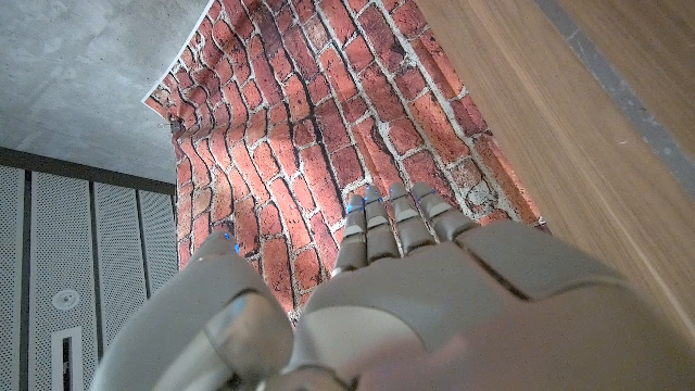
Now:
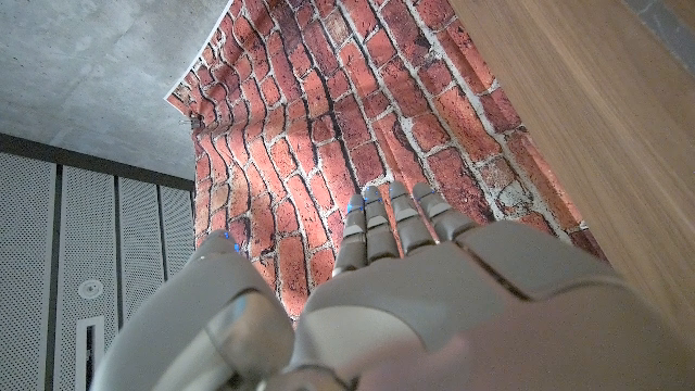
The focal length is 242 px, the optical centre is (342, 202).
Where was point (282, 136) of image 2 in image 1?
[264, 139]
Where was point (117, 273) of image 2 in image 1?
[95, 281]
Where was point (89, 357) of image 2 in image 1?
[66, 370]
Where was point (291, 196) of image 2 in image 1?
[274, 198]
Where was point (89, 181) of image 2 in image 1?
[61, 187]
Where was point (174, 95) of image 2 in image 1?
[152, 97]
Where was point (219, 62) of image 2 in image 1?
[199, 65]
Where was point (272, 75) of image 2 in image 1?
[253, 79]
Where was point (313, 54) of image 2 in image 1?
[293, 59]
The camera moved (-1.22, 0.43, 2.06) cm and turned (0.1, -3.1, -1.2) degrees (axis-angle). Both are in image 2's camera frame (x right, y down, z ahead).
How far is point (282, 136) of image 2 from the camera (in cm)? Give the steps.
In image 1: (264, 139)
Lens distortion: small
Corrected for the turn = (264, 139) rotated by (-0.1, 3.1, 1.2) degrees = (280, 139)
Parallax in y = 139 - 136 = 3 px, too small to triangulate
Estimated depth ≈ 64.3 cm
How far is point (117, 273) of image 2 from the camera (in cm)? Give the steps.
In image 1: (95, 281)
Lens distortion: small
Corrected for the turn = (95, 281) rotated by (-0.1, 3.1, 1.2) degrees = (119, 273)
Parallax in x = 119 - 117 = 2 px, too small to triangulate
Estimated depth ≈ 110.6 cm
